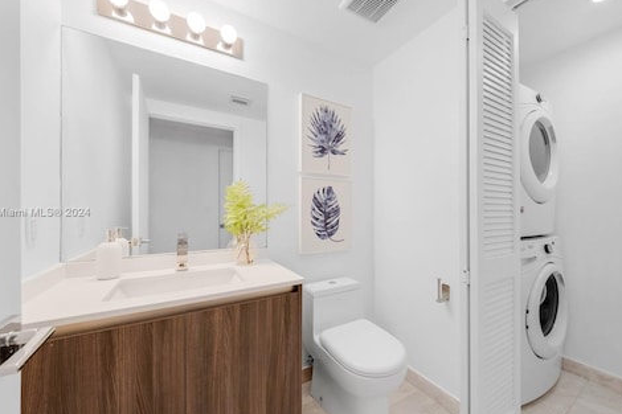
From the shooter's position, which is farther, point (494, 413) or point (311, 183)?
point (311, 183)

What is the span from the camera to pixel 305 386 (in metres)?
1.86

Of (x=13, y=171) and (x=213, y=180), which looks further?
(x=213, y=180)

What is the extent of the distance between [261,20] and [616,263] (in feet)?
9.17

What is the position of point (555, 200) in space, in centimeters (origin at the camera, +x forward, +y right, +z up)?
(170, 171, 5)

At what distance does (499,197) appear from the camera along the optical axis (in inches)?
45.1

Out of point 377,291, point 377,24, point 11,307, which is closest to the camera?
point 11,307

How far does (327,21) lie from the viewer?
179 centimetres

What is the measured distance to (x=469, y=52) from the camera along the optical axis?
3.52ft

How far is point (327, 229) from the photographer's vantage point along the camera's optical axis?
1.99 m

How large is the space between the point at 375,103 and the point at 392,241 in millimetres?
1129

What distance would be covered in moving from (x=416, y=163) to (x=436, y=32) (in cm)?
82

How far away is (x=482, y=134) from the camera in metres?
1.06

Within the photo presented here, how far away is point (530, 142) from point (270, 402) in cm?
204

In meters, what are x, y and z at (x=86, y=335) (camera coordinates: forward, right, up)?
(0.95, -0.68, -0.40)

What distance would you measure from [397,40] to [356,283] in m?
1.72

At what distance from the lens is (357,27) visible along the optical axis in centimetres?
181

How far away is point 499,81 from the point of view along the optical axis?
1156 mm

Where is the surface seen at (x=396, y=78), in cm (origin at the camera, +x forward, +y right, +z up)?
(201, 66, 96)

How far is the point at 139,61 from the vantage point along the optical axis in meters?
1.57

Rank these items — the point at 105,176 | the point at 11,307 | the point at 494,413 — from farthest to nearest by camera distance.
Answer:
the point at 105,176
the point at 494,413
the point at 11,307

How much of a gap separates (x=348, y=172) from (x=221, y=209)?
94 cm
